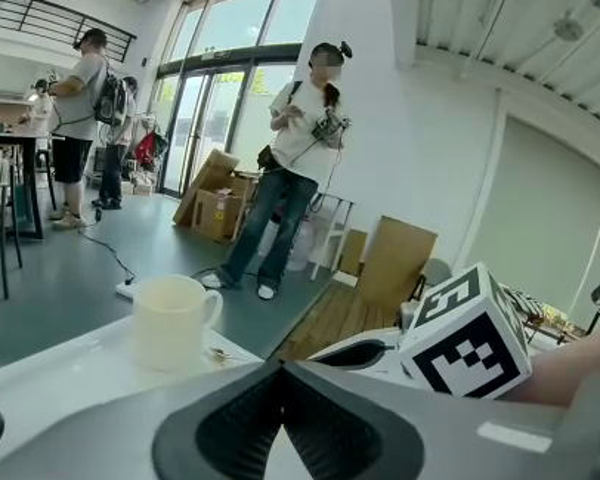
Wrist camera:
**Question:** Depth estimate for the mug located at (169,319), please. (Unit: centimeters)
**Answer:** From the viewpoint of this photo, the mug located at (169,319) is 19.2 centimeters away.

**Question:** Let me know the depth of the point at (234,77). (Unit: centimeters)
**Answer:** The estimated depth of the point at (234,77) from the camera is 306.2 centimeters.

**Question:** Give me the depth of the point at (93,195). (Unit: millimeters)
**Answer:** From the lens, the point at (93,195) is about 2483 millimeters away.

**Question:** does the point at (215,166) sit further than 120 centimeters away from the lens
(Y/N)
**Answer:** Y

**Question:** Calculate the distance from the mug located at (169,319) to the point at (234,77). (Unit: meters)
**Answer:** The 3D distance between the mug located at (169,319) and the point at (234,77) comes to 4.046 meters.

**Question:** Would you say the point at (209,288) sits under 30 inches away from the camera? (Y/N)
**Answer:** N

